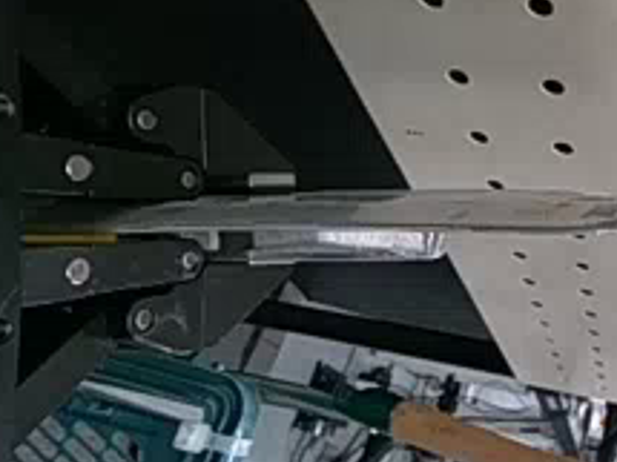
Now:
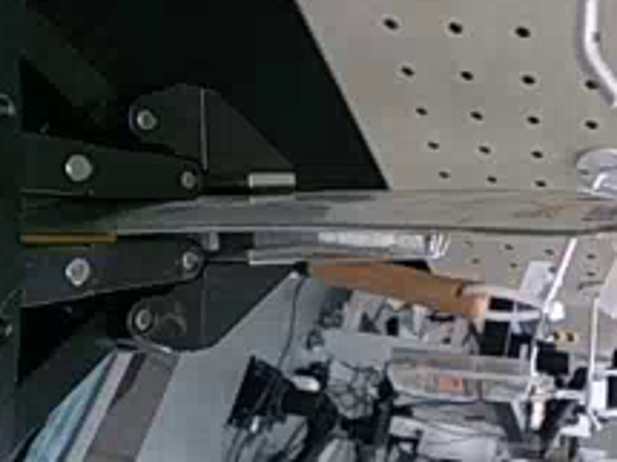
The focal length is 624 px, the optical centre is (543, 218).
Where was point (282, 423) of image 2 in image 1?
[344, 427]
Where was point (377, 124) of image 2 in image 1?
[469, 259]
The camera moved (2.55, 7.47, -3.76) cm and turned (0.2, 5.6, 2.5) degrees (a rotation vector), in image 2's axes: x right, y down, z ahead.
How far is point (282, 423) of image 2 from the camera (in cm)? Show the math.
Match in image 1: (344, 427)
Lens distortion: small
Without the rotation = (344, 427) rotated by (-0.2, -5.6, -2.5) degrees = (284, 447)
Shift in y = 447 - 423 = 24 px
Pixels from centre = 447 - 218 = 229 px
Depth = (focal length · move down - pixels from centre · move ahead) / shift = (624 · 7.47 - 229 · (-3.76)) / 24 = (4661.28 - (-861.04)) / 24 = 5522.32 / 24 = 230.1 cm
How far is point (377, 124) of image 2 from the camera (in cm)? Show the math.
Match in image 1: (469, 259)
Lens distortion: small
Without the rotation = (469, 259) rotated by (-0.2, -5.6, -2.5) degrees = (408, 266)
Shift in y = 266 - 124 = 142 px
Pixels from centre = 266 - 218 = 48 px
Depth = (focal length · move down - pixels from centre · move ahead) / shift = (624 · 7.47 - 48 · (-3.76)) / 142 = (4661.28 - (-180.48)) / 142 = 4841.76 / 142 = 34.1 cm
